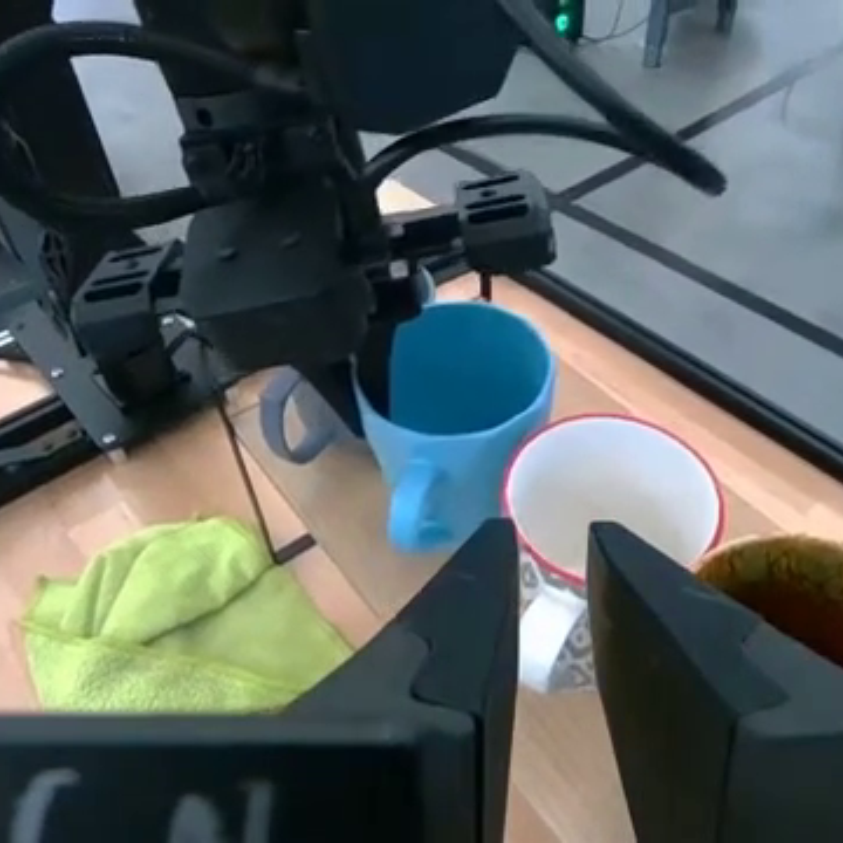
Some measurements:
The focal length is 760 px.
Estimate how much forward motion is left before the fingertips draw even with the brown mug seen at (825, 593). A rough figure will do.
5 inches

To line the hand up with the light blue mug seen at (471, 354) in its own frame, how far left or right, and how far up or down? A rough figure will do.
left 1 inch; down 2 inches

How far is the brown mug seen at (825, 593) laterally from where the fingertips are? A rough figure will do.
right 4 inches

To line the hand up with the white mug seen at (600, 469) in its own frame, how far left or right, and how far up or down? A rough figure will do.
right 1 inch, down 3 inches

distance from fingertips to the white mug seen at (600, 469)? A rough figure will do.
8 inches

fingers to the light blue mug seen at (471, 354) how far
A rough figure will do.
10 inches

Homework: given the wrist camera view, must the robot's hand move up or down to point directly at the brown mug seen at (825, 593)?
down

